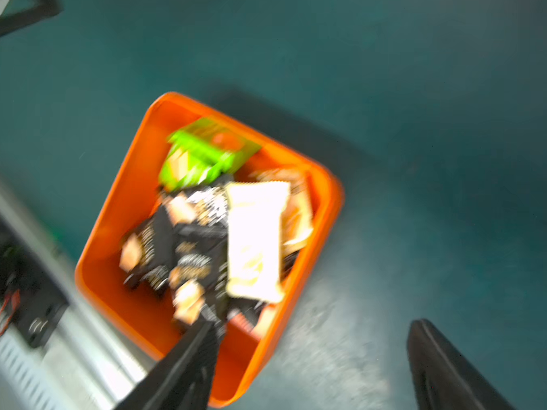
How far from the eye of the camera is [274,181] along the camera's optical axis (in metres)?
0.239

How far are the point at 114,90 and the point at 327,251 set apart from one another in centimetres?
32.3

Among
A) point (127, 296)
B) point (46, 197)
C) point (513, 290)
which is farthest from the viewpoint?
point (46, 197)

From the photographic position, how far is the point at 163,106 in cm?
25.9

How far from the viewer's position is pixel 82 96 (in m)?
0.374

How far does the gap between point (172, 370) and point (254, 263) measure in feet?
0.482

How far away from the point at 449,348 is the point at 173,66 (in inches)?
14.24

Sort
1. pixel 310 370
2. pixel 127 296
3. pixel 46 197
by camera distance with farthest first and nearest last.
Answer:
pixel 46 197, pixel 127 296, pixel 310 370

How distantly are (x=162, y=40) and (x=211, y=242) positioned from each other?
0.831ft

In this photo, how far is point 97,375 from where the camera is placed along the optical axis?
328 mm

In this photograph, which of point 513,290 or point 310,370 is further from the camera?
point 310,370

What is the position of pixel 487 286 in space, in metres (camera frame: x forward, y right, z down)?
(0.208, 0.174, 0.062)

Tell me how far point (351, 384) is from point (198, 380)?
0.196 meters

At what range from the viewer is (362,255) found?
0.243 metres

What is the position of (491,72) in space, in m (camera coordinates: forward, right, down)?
(0.216, 0.192, -0.109)

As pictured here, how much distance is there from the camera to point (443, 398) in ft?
0.252

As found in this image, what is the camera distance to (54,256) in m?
0.359

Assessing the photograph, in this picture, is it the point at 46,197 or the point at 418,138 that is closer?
the point at 418,138

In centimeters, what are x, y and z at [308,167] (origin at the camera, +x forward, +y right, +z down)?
(23.1, 3.1, -3.1)

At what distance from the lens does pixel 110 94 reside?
0.358 meters

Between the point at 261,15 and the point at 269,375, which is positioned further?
the point at 261,15

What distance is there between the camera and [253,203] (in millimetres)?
233

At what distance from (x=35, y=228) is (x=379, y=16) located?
18.53 inches
